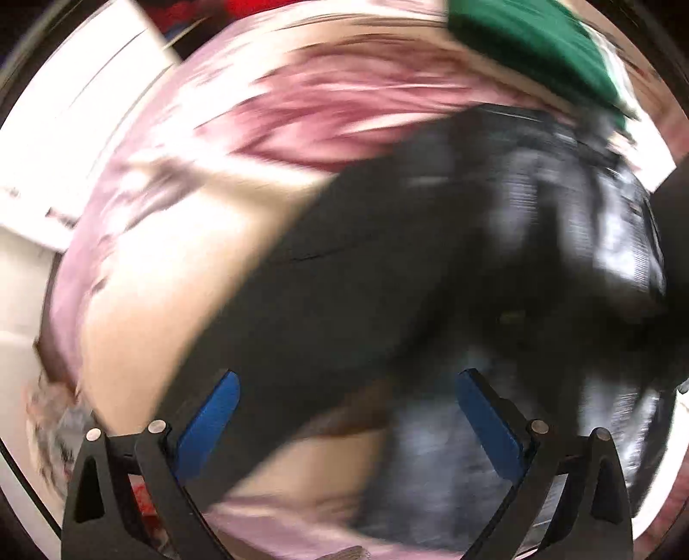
Operator: What's the distance from my viewpoint to the point at (323, 300), in cm? Round it.
Robot: 17
Operator: I'm checking: the point at (360, 338) further than 7 cm from the camera?
Robot: Yes
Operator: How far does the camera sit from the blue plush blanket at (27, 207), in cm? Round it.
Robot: Not in view
